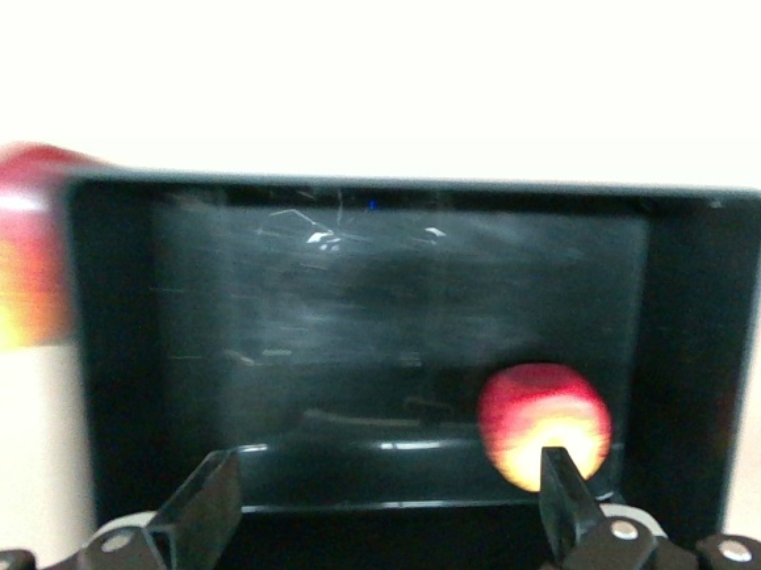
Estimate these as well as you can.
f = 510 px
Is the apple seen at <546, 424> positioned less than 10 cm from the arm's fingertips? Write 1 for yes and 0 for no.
0

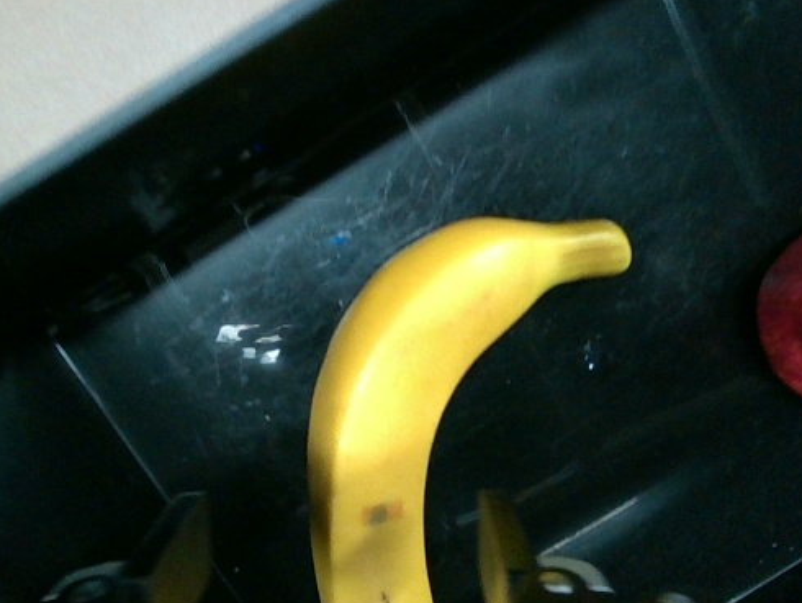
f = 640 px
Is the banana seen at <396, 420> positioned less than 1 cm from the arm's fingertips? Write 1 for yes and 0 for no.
0

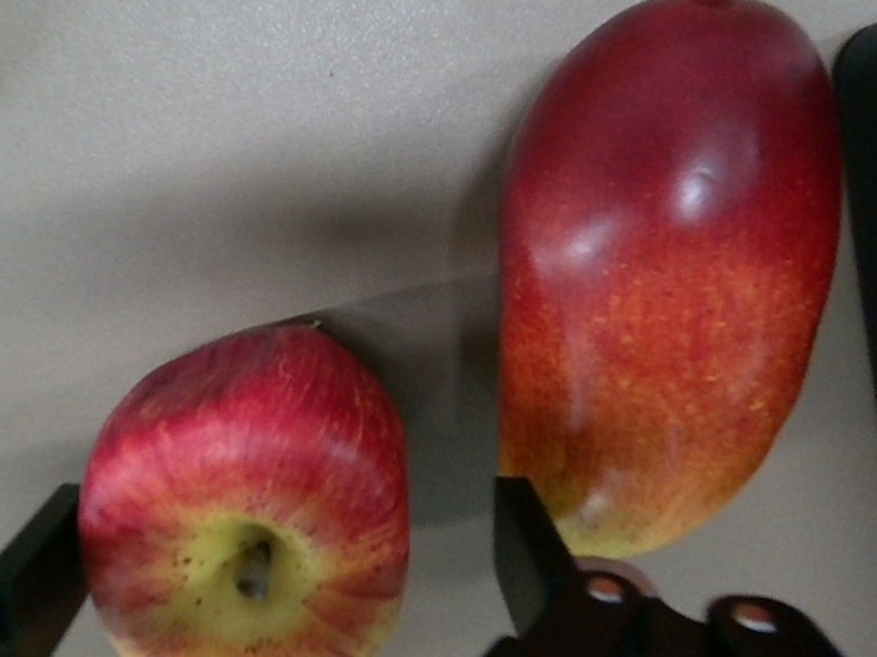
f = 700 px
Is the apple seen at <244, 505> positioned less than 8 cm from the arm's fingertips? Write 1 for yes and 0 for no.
1

